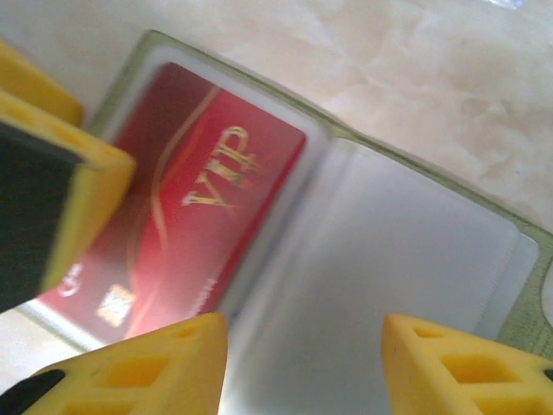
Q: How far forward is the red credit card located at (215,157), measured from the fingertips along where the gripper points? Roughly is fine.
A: That'd be 4 cm.
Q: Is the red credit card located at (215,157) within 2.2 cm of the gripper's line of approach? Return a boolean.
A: False
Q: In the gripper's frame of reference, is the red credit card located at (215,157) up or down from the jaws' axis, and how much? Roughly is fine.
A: Shift 3 cm up.
